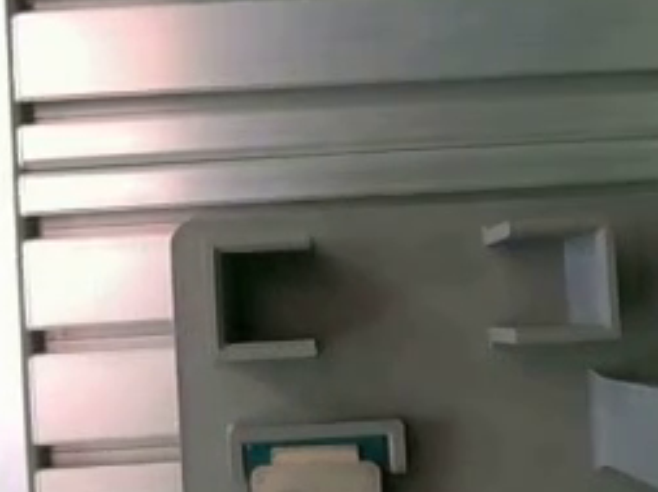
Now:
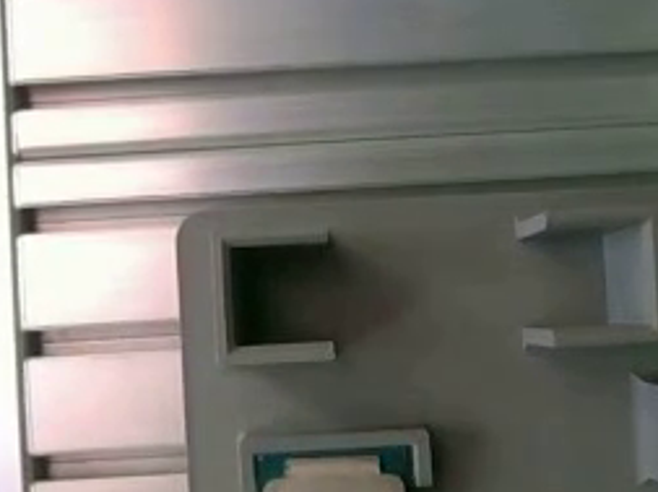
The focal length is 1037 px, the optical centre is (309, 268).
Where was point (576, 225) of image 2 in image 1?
[537, 232]
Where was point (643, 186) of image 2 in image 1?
[602, 196]
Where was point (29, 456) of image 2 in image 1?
[34, 446]
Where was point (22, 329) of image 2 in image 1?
[27, 328]
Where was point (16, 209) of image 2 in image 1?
[22, 217]
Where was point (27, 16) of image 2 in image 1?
[32, 38]
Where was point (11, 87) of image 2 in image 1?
[17, 103]
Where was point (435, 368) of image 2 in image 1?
[410, 364]
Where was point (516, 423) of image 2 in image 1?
[484, 414]
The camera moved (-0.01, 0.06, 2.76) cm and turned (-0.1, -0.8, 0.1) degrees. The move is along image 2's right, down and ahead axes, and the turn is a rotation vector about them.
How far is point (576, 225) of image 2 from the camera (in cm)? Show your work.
Same point in image 1: (537, 232)
Lens distortion: small
Corrected for the turn = (537, 232) rotated by (0.1, 0.8, -0.1) degrees = (552, 230)
Disparity in x = 552 − 576 = -24 px
Pixels from centre = 552 − 309 = 243 px
Depth = (focal length × move right − pixels from centre × move ahead) ÷ disparity = (1037 × (-0.01) − 243 × 2.76) ÷ (-24) = (-10.37 − 670.68) ÷ (-24) = -681.05 ÷ (-24) = 28.4 cm
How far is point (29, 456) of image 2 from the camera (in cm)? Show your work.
Same point in image 1: (34, 446)
Lens distortion: small
Corrected for the turn = (34, 446) rotated by (0.1, 0.8, -0.1) degrees = (50, 444)
Disparity in x = 50 − 29 = 21 px
Pixels from centre = 50 − 309 = -259 px
Depth = (focal length × move right − pixels from centre × move ahead) ÷ disparity = (1037 × (-0.01) − (-259) × 2.76) ÷ 21 = (-10.37 − (-714.84)) ÷ 21 = 704.47 ÷ 21 = 33.5 cm
